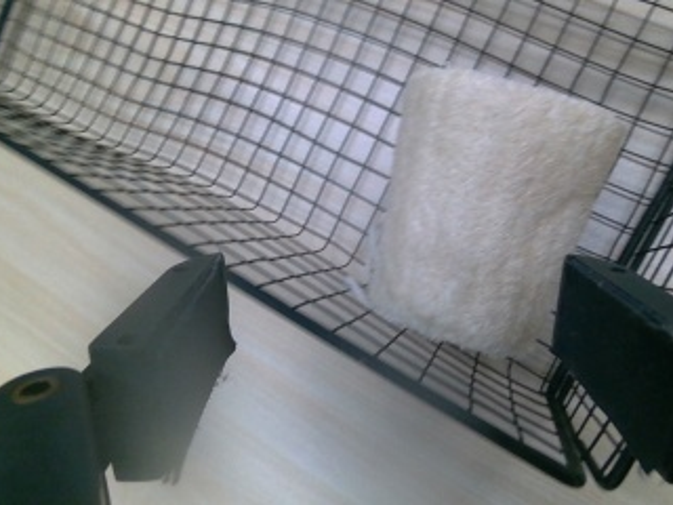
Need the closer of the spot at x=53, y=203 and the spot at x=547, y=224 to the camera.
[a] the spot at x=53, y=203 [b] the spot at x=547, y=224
[b]
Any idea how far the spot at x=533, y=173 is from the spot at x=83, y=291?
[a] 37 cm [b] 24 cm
[b]
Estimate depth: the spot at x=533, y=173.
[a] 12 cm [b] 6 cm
[a]
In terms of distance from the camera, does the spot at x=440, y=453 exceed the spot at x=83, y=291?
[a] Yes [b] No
[b]
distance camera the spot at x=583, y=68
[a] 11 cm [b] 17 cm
[b]
